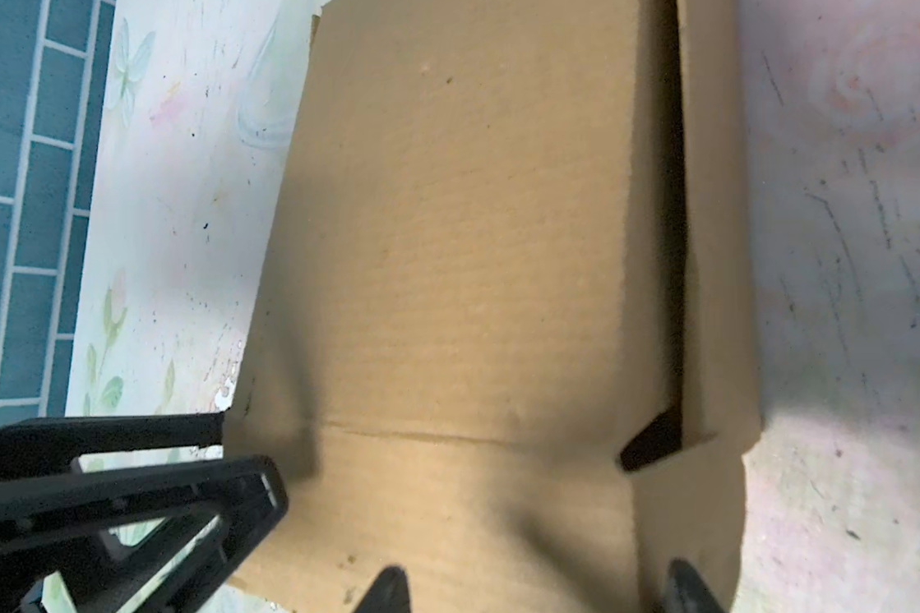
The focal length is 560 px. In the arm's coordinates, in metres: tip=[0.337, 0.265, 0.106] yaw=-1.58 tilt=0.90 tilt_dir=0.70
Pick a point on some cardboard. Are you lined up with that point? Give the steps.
Cardboard: at (504, 326)
Where the gripper would land if lowered straight down: (536, 587)
Gap right in the image ≈ -0.010 m
Gap up in the image ≈ 0.044 m
Image right, in the arm's axes = (cos(yaw), sin(yaw)) = (cos(-1.58), sin(-1.58)) = (-0.009, -1.000)
Image up, in the arm's axes = (-sin(yaw), cos(yaw)) = (1.000, -0.009)
Move = gap right × image right + gap up × image up = -0.010 × (-0.009, -1.000) + 0.044 × (1.000, -0.009) = (0.044, 0.010) m
Target = tip + move = (0.337, 0.265) + (0.044, 0.010) = (0.381, 0.275) m
Distance to move = √(0.044² + 0.010²) = 0.045 m
Lined up (within 0.02 m)? 0.045 ≥ 0.02, so no
